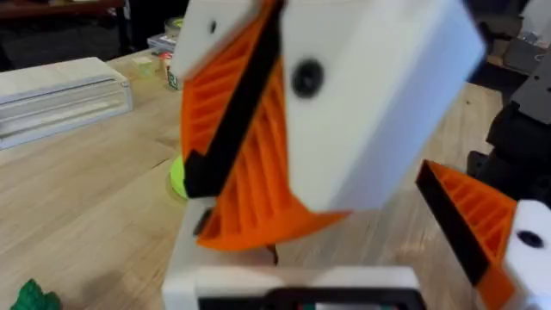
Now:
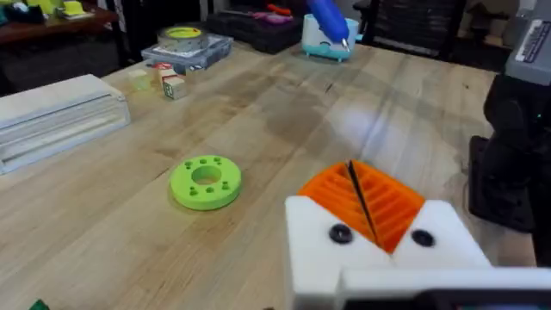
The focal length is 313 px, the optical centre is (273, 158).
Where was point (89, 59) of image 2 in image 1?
[91, 43]
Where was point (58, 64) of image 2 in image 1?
[58, 45]
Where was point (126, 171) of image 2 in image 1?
[125, 157]
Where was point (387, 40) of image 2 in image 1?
hidden
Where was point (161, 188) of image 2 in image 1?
[160, 177]
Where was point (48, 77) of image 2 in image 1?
[47, 58]
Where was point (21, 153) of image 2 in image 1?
[19, 131]
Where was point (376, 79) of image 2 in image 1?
hidden
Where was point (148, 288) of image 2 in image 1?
[141, 276]
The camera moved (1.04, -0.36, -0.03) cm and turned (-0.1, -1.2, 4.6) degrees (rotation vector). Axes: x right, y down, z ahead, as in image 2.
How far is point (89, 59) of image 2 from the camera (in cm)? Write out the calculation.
In image 1: (91, 43)
Lens distortion: small
With the camera's turn undone = (91, 43) rotated by (0.1, 1.2, -4.6) degrees = (91, 58)
Parallax in x = 91 - 89 = 2 px, too small to triangulate
Estimated depth ~ 282.8 cm
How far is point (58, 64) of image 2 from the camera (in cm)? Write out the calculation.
In image 1: (58, 45)
Lens distortion: small
With the camera's turn undone = (58, 45) rotated by (0.1, 1.2, -4.6) degrees = (59, 63)
Parallax in x = 59 - 58 = 1 px, too small to triangulate
Estimated depth ~ 270.9 cm
